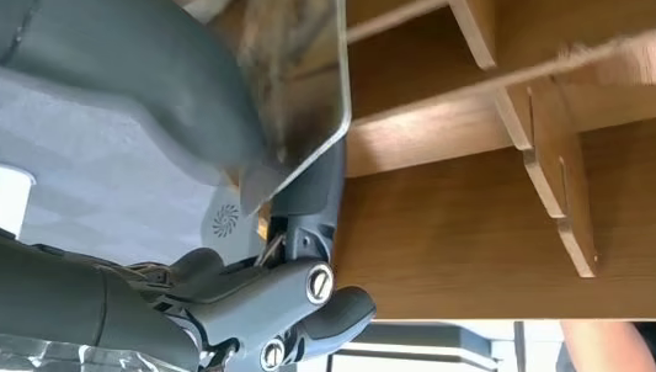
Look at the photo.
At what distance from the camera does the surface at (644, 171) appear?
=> Maybe 19.8 centimetres.
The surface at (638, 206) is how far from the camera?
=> It's roughly 19.4 centimetres from the lens.
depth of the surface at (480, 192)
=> About 23.0 centimetres from the camera.
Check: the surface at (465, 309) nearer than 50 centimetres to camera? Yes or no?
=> Yes
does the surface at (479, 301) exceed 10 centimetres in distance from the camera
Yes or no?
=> Yes
